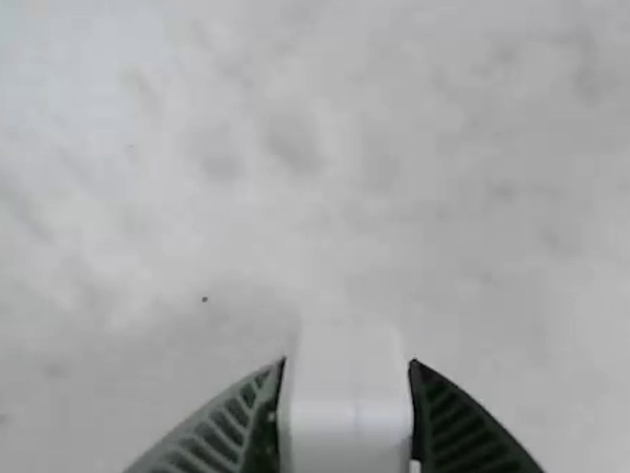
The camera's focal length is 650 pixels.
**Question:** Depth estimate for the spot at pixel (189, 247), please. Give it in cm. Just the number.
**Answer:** 14.7

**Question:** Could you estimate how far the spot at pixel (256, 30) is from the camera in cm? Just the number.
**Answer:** 13.4

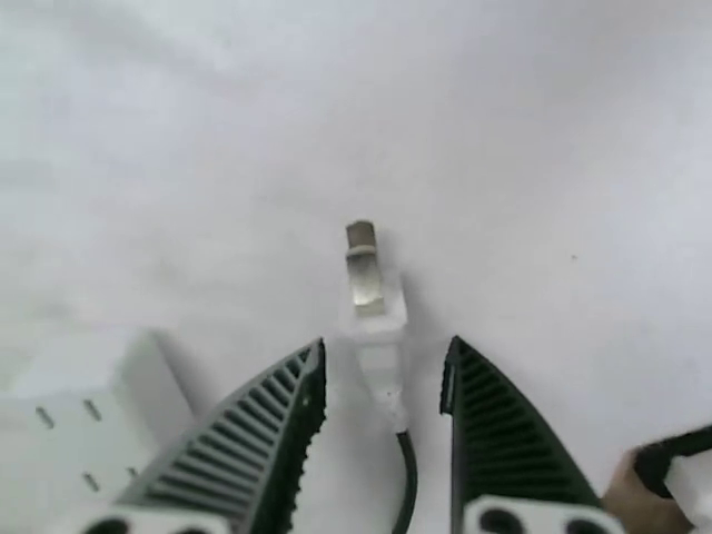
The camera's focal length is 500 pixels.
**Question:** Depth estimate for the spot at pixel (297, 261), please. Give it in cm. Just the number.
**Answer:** 12.1

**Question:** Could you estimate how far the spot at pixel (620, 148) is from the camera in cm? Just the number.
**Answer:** 10.9

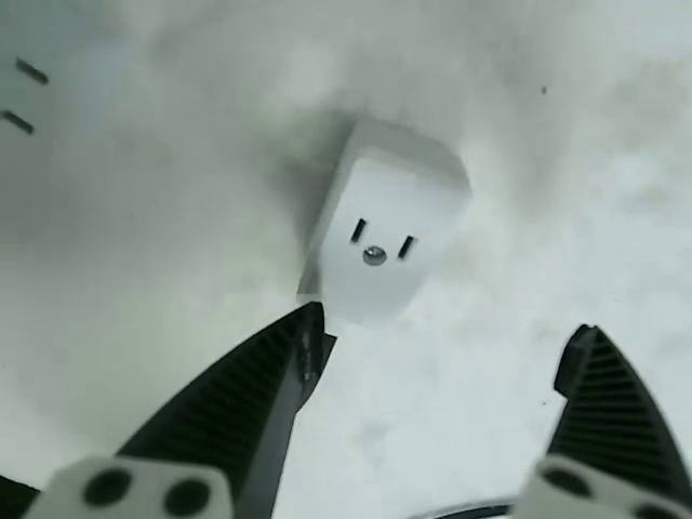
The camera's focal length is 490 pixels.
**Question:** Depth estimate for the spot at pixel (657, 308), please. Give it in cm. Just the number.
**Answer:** 16.1

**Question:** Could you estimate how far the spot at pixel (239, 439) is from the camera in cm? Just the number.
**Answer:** 8.8

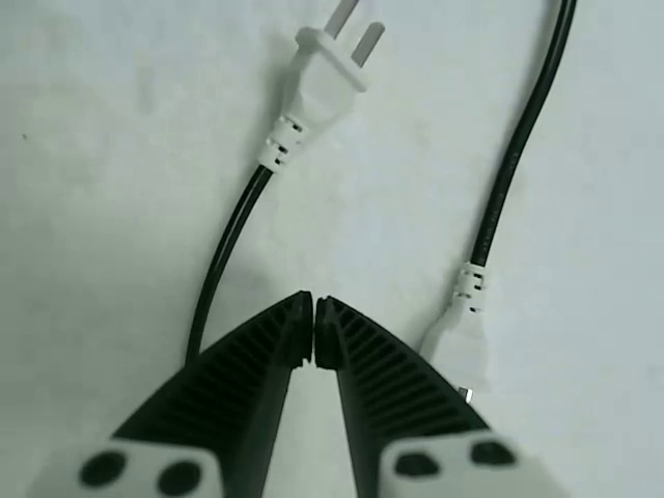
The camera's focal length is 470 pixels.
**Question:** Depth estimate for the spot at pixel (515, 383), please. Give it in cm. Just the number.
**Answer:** 16.3

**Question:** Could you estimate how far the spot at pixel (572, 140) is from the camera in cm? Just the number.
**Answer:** 16.6

